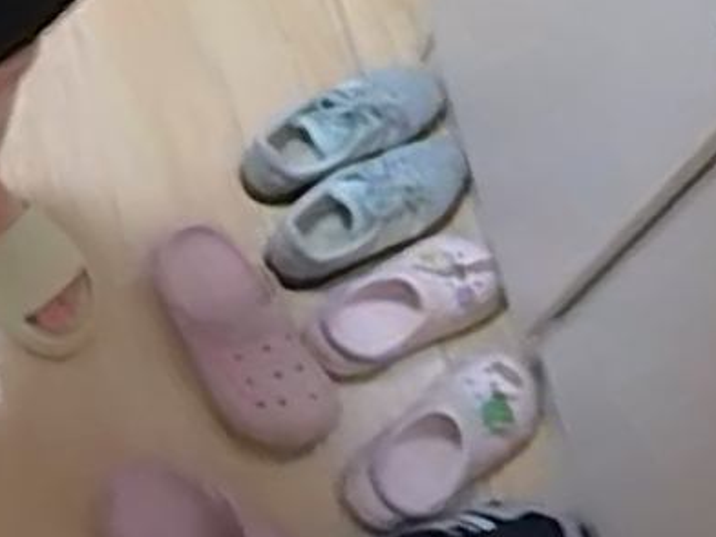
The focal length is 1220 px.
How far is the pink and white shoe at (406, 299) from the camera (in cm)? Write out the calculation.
Edges: (315, 353), (494, 264)
Physical span across the line of sight ≈ 19.8 cm
Span in pixels = √((494 − 315)² + (353 − 264)²) = 200 px
Depth = focal length × physical span / span in pixels = 1220 × 19.8 / 200 = 120.8 cm
